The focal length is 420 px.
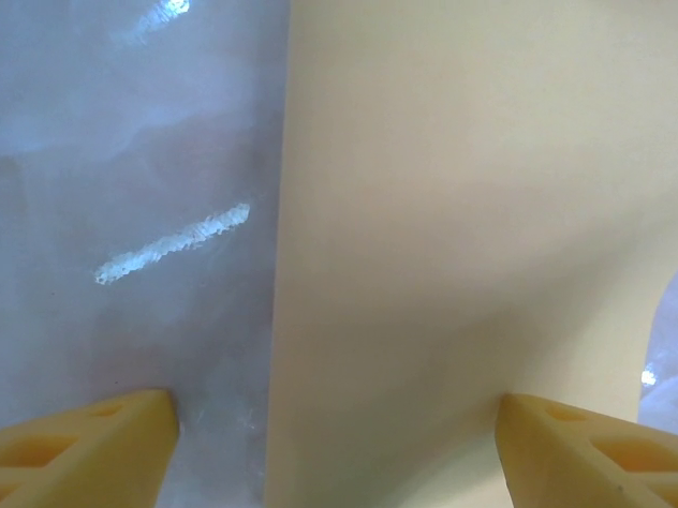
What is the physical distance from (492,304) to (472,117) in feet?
0.13

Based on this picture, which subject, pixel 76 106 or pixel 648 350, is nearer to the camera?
pixel 76 106

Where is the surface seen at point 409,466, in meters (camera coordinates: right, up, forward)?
(0.016, -0.049, 0.096)

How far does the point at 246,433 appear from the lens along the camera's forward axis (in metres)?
0.09

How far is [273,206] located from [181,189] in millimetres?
18

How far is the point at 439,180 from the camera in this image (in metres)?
0.09

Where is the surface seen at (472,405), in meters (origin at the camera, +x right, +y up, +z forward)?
(0.030, -0.034, 0.094)

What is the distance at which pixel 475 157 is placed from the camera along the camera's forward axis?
3.42 inches

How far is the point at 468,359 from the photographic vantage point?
0.303 feet

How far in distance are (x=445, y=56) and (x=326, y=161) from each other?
0.03 meters

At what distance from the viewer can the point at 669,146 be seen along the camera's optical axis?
0.09 meters

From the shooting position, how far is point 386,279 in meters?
0.09

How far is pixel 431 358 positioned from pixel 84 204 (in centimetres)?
7.8

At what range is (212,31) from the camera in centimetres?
7.8

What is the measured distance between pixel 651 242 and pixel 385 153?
0.209ft

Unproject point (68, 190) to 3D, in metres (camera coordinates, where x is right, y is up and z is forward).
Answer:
(-0.053, 0.013, 0.081)

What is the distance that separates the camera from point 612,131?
8.9 cm

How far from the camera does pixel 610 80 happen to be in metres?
0.09

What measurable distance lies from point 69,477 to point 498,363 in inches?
3.23
